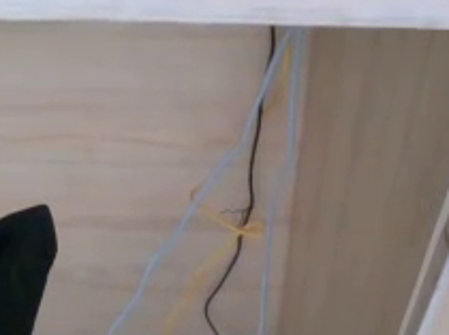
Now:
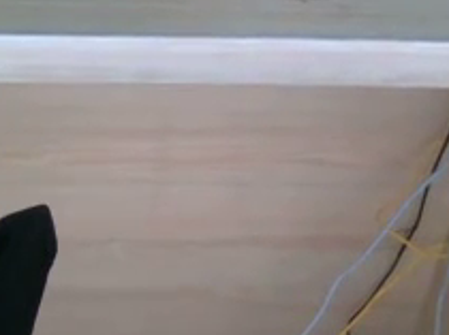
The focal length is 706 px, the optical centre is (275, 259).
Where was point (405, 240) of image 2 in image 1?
[231, 221]
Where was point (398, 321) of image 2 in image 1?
[256, 304]
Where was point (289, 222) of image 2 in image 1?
[124, 202]
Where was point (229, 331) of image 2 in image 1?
[90, 313]
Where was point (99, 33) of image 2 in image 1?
out of view
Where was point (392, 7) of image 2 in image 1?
out of view
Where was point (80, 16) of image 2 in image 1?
out of view
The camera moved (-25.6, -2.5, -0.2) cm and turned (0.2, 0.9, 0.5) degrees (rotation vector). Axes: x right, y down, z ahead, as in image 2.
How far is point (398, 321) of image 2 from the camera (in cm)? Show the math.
Same point in image 1: (256, 304)
Lens distortion: small
With the camera's turn undone = (256, 304) rotated by (-0.2, -0.9, -0.5) degrees = (245, 307)
Parallax in x = 245 - 398 = -153 px
Pixels from centre = 245 - 275 = -30 px
Depth = (focal length * move right - pixels from centre * move ahead) / parallax = (706 * (-25.6) - (-30) * (-0.2)) / (-153) = (-18073.6 - 6) / (-153) = -18079.6 / (-153) = 118.2 cm
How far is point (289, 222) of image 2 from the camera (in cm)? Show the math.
Same point in image 1: (124, 202)
Lens distortion: small
With the camera's turn undone = (124, 202) rotated by (-0.2, -0.9, -0.5) degrees = (112, 206)
Parallax in x = 112 - 289 = -177 px
Pixels from centre = 112 - 275 = -163 px
Depth = (focal length * move right - pixels from centre * move ahead) / parallax = (706 * (-25.6) - (-163) * (-0.2)) / (-177) = (-18073.6 - 32.6) / (-177) = -18106.2 / (-177) = 102.3 cm
